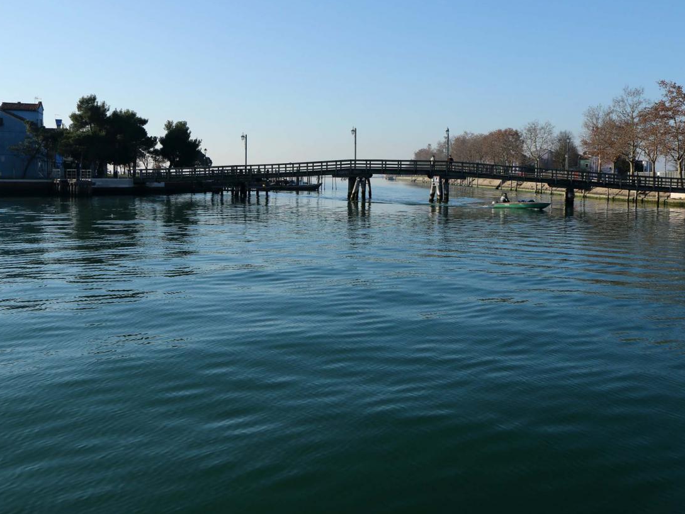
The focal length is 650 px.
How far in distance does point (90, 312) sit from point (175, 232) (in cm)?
2156

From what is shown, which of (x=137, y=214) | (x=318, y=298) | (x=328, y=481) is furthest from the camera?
(x=137, y=214)

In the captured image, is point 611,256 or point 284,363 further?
point 611,256

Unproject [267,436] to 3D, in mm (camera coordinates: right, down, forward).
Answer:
(-895, 2158, 7862)

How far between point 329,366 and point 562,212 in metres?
51.5

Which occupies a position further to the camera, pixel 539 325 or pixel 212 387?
pixel 539 325

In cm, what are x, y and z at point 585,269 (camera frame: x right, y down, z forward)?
(841, 45, 2237)

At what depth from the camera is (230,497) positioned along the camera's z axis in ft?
21.2

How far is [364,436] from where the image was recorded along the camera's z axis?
7.93 m

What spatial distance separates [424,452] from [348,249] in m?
21.2

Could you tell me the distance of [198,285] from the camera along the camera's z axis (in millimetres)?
18609

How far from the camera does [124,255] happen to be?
25844mm

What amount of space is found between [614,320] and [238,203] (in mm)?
64686

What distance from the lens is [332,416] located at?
28.0ft

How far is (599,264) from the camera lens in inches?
938

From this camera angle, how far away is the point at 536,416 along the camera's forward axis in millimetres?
8608

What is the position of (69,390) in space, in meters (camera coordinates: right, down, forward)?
(-3.99, 1.95, 9.63)

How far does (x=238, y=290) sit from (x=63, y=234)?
786 inches

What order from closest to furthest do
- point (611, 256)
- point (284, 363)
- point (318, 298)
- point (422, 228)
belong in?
point (284, 363) < point (318, 298) < point (611, 256) < point (422, 228)

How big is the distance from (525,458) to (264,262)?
1743 cm

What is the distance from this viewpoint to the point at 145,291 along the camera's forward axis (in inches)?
699

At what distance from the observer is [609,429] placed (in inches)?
323
